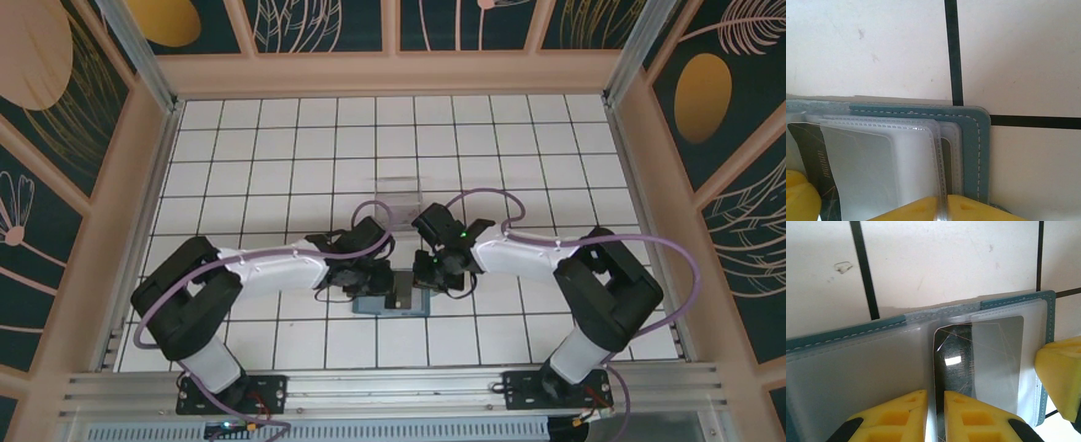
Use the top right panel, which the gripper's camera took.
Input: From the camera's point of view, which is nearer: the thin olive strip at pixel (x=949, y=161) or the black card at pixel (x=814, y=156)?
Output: the thin olive strip
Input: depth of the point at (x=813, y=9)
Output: ~9.1 centimetres
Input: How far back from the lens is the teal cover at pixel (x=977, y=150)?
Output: ~8.1 centimetres
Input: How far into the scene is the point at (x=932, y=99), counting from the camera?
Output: ~8.5 centimetres
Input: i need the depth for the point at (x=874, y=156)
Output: ~9.2 centimetres
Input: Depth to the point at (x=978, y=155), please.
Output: ~8.1 centimetres
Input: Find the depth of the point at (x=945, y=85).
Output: ~8.2 centimetres
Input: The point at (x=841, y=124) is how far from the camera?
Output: ~9.3 centimetres
